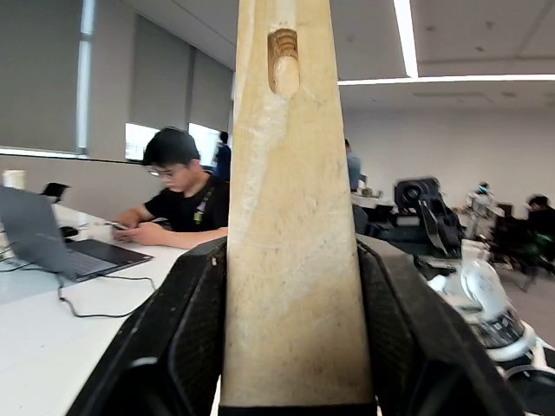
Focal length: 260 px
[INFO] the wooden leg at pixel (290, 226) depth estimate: 7cm.
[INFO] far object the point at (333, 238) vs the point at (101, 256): The point at (101, 256).
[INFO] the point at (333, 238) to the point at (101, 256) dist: 97cm.
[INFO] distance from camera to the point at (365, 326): 7cm.
